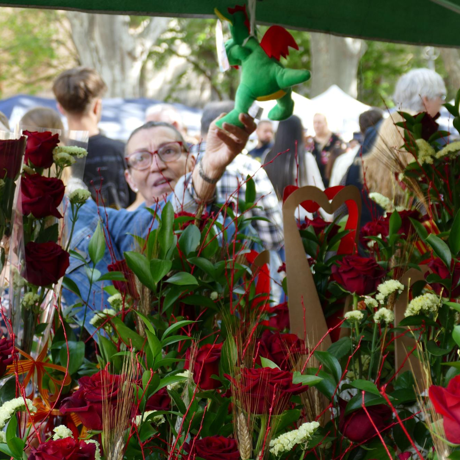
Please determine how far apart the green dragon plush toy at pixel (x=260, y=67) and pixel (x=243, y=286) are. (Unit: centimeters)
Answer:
41.6 centimeters
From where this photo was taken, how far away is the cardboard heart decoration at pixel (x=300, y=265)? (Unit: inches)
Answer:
Close to 63.1 inches.
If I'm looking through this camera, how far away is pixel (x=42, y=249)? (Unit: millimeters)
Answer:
1525 millimeters.
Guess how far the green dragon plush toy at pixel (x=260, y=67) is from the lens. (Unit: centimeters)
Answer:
Somewhere near 174.1 centimeters.
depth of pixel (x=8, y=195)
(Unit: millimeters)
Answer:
Close to 1509 millimeters.
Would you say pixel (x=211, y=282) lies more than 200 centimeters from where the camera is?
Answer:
nope
